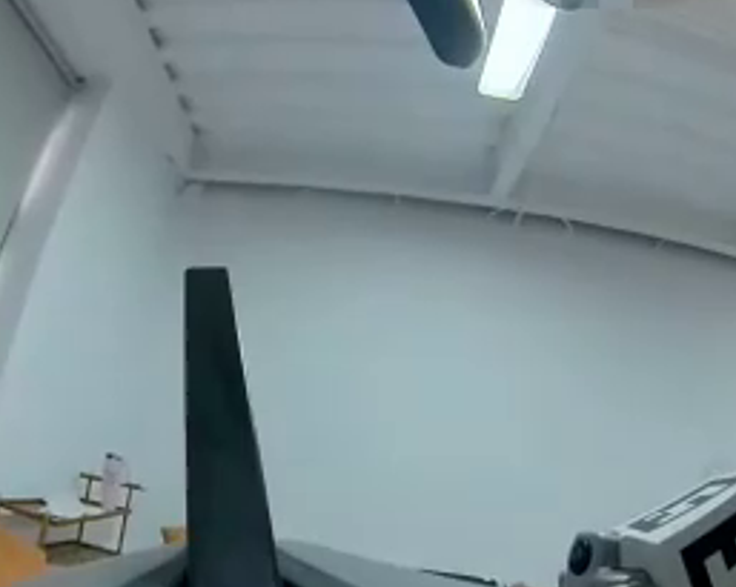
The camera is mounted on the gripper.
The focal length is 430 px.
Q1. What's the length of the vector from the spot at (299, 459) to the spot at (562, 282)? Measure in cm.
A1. Looks like 185.2cm.

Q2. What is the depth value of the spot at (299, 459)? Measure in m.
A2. Roughly 2.131m from the viewpoint.

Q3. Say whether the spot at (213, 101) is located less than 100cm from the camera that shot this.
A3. No.

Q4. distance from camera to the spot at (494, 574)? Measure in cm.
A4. Looks like 202.8cm.

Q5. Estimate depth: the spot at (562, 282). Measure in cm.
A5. 267.3cm, roughly.

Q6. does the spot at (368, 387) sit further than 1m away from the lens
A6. Yes.

